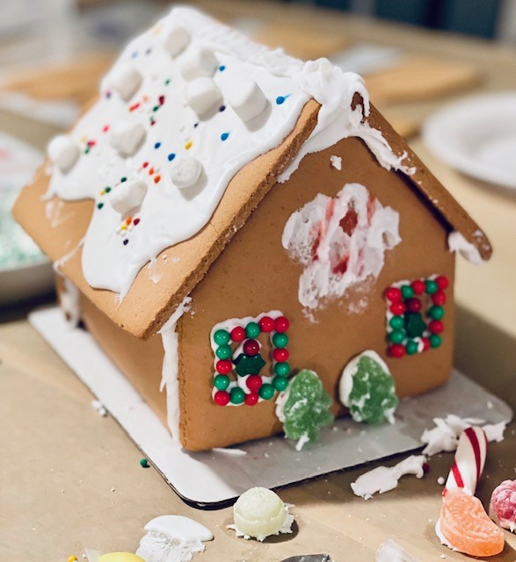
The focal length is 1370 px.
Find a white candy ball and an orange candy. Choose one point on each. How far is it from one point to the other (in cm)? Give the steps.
White candy ball: at (259, 513), depth: about 50.3 cm
Orange candy: at (469, 525), depth: about 49.9 cm
Gap across the image: about 7.6 cm
Depth gap = 50.3 - 49.9 = 0.4 cm
Distance = sqrt(gap across the image^2 + depth gap^2) = sqrt(7.6^2 + 0.4^2) = 7.6 cm
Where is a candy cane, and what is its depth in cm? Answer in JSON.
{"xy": [468, 461], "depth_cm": 53.6}
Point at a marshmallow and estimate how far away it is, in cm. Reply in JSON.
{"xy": [247, 100], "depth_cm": 51.7}
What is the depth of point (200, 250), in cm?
50.7
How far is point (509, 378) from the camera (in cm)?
61.6
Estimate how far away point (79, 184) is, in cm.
59.3
